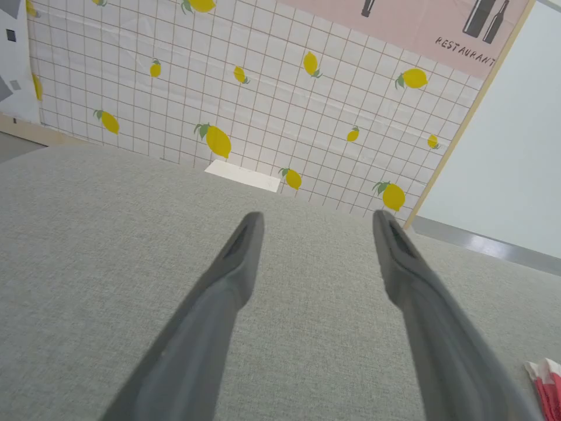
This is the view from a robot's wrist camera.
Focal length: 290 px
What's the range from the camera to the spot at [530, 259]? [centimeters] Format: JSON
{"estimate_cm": 118.2}

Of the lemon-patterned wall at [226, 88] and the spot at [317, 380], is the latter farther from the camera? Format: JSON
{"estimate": false}

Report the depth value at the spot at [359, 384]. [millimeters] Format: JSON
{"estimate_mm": 205}

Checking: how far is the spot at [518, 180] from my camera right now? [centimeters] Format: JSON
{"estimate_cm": 101.3}

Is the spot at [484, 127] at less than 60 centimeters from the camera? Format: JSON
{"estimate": false}

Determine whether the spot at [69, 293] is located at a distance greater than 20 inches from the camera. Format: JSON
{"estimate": false}

